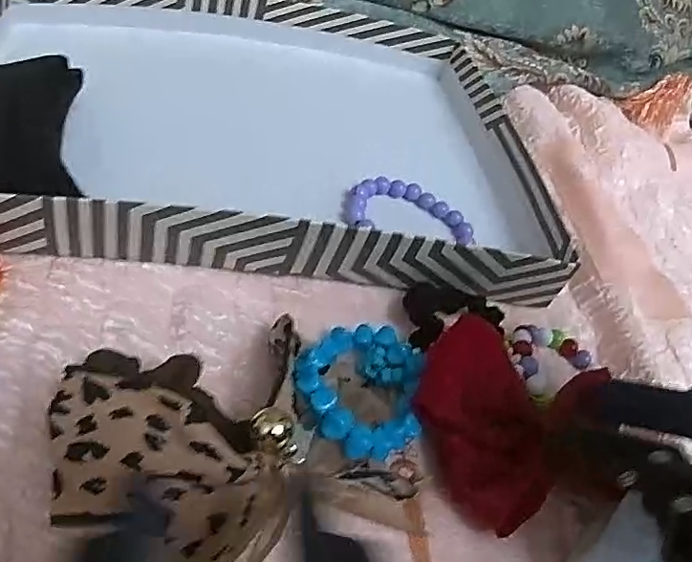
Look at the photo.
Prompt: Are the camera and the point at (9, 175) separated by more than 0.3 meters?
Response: no

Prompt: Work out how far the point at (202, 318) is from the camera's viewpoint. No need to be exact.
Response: 23 centimeters

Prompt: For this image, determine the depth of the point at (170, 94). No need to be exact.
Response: 33 centimeters

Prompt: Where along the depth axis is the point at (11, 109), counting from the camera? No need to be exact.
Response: 23 centimeters

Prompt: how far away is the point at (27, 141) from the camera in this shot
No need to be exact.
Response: 23 centimeters

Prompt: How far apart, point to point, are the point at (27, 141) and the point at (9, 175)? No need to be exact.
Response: 2 centimeters

